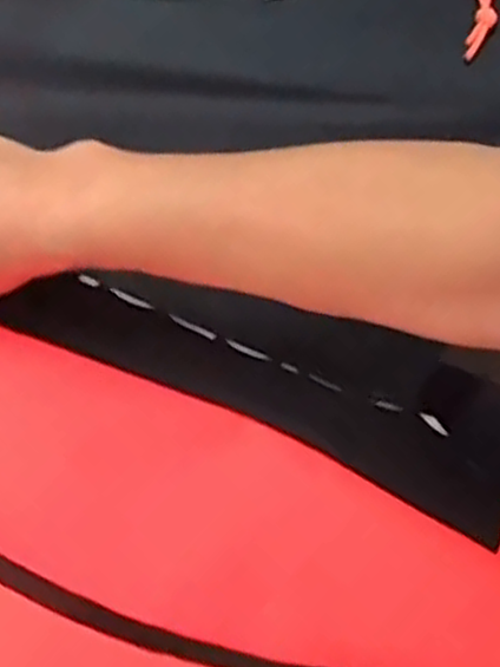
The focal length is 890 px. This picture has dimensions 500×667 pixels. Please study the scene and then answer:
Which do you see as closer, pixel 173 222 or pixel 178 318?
pixel 173 222

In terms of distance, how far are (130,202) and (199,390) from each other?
10.0 cm

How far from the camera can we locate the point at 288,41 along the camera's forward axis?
50.7 cm

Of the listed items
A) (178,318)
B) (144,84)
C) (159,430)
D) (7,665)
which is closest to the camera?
(7,665)

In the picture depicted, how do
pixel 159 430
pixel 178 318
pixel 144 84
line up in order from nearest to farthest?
pixel 159 430
pixel 178 318
pixel 144 84

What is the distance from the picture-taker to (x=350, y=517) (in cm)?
39.4

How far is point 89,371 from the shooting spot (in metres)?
0.403

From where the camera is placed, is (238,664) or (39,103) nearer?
(238,664)

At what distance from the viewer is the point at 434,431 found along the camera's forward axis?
0.424 metres

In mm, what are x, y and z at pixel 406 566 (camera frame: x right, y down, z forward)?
(70, 103, 393)

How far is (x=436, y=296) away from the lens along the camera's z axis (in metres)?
0.334

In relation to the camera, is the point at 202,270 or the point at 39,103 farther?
the point at 39,103

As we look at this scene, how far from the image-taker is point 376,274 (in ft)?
1.101

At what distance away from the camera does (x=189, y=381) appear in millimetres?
408

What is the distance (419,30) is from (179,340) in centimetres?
23.1

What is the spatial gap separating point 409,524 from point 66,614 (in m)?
0.151

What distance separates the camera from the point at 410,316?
1.133ft

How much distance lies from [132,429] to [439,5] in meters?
0.301

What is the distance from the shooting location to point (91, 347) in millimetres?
404

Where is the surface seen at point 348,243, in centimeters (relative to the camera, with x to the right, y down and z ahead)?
(3.7, -3.4, 33.3)

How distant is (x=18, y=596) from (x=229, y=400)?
0.386 feet

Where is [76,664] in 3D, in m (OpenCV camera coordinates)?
(-0.062, 0.121, 0.340)

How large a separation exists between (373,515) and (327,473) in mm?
28
